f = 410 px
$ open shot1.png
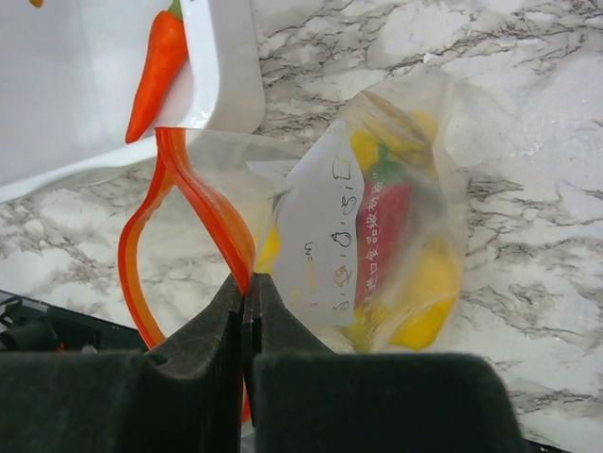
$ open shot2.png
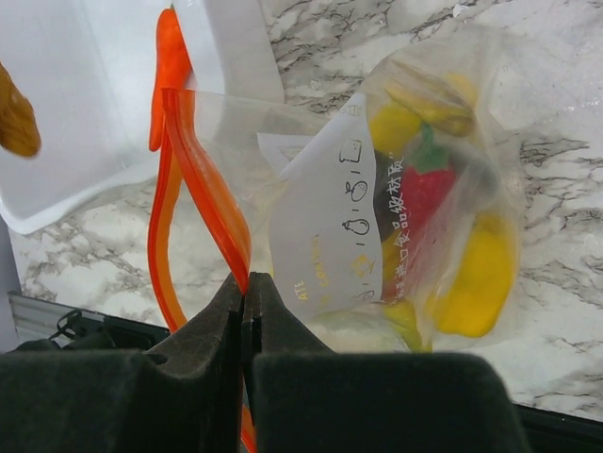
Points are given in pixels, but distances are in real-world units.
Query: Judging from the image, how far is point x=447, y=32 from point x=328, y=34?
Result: 9.5 cm
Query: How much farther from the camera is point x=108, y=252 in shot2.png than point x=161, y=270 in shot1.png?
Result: 7.8 cm
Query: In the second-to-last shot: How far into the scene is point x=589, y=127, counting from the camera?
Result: 31.3 cm
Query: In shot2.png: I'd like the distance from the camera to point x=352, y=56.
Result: 34.6 cm
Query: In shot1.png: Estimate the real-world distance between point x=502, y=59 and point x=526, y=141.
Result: 6.6 cm
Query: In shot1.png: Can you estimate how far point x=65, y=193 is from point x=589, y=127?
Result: 56.6 cm
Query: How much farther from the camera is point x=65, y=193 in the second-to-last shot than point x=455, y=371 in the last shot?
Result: 48.8 cm
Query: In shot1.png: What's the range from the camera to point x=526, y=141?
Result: 32.9 cm
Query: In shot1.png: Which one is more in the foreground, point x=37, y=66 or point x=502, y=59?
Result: point x=502, y=59
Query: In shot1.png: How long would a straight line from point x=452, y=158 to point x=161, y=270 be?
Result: 33.7 cm
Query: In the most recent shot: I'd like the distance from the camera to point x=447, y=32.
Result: 31.2 cm
